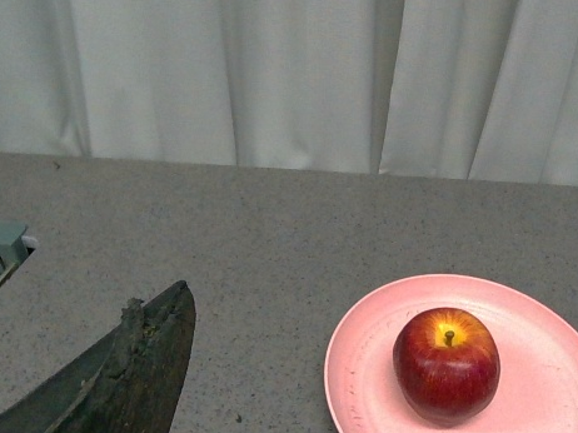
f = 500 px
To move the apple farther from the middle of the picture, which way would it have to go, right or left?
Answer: right
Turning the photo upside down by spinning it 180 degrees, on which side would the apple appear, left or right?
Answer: left
